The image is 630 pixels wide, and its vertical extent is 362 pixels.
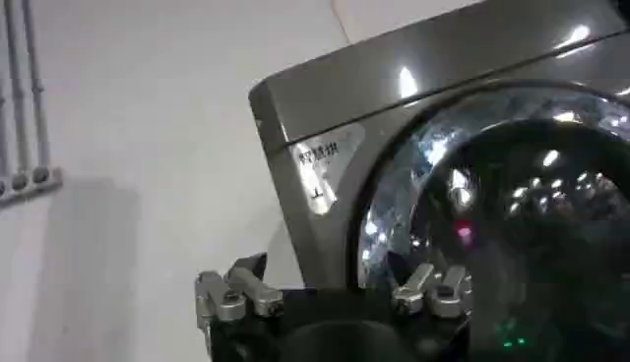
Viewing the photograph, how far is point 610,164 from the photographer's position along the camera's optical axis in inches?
19.30

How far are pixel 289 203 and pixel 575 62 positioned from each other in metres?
0.522

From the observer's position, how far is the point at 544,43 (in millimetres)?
541

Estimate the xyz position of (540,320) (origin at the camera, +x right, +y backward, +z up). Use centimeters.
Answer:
(34.8, -49.8, -20.9)

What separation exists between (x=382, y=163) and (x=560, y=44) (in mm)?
367

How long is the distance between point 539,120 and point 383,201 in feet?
0.885

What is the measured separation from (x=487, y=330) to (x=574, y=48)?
48.0 cm

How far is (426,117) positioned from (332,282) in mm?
300

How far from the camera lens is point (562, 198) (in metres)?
0.514

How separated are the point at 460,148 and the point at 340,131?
18.8 cm

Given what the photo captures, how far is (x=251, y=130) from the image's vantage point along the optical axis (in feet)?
4.668

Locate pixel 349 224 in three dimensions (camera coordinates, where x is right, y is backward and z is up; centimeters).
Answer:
(5.2, -49.9, -6.1)

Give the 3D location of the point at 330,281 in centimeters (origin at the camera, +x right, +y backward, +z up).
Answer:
(2.1, -48.7, -14.5)

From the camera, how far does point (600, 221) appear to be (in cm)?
50.3

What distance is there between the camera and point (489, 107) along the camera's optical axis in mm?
503

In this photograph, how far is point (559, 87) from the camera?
1.662 feet

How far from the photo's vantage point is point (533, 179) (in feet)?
1.706

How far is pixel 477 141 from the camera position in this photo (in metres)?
0.503
